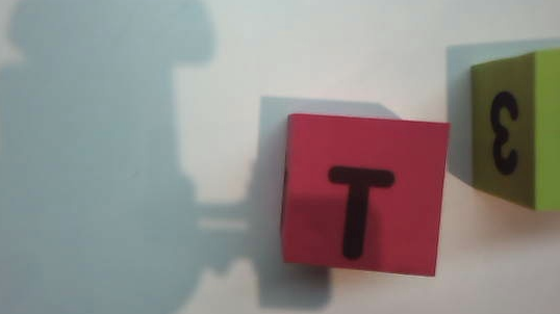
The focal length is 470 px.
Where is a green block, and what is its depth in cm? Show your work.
Pixel: (514, 89)
Edges: (515, 57), (515, 202)
Size in the image = 202 - 57 = 145 px
Actual size ≈ 4.9 cm
Depth = focal length * actual size / size in the image = 470 * 4.9 / 145 = 15.9 cm
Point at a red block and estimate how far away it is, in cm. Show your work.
Pixel: (364, 178)
Edges: (284, 188), (441, 199)
Size in the image = sqrt((441 - 284)^2 + (199 - 188)^2) = 157 px
Actual size ≈ 4.9 cm
Depth = focal length * actual size / size in the image = 470 * 4.9 / 157 = 14.7 cm
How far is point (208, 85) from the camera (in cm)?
20.7
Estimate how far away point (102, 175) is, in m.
0.21
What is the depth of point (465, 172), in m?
0.20
